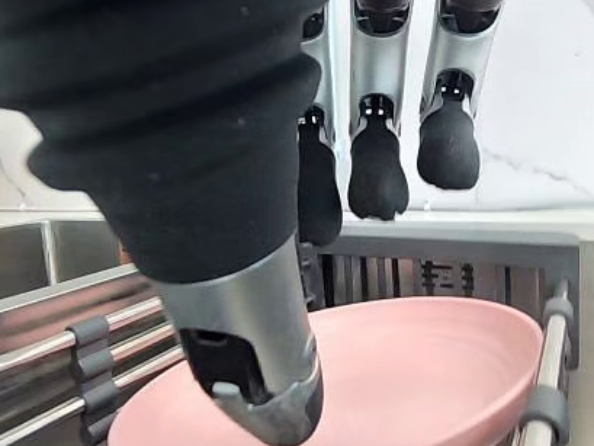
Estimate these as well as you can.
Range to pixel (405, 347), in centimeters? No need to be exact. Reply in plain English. The estimated depth of pixel (405, 347) from the camera is 24 cm.
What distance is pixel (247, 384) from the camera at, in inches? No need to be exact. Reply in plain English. Seen from the camera, pixel (247, 384) lies at a depth of 3 in.
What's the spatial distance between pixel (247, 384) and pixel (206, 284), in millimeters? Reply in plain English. The Euclidean distance from pixel (247, 384) to pixel (206, 284) measures 23 mm.
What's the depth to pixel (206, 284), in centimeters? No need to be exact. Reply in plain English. The estimated depth of pixel (206, 284) from the camera is 7 cm.
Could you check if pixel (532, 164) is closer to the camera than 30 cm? No.
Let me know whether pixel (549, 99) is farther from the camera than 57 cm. No.
